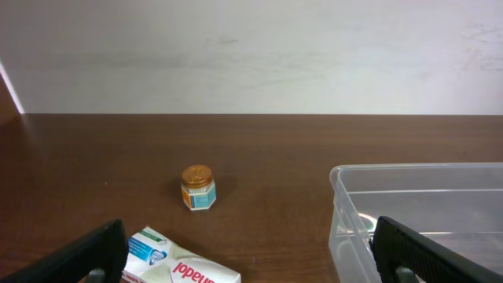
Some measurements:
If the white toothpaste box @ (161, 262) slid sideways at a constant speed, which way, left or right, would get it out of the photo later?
right
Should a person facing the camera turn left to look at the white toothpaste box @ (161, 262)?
no
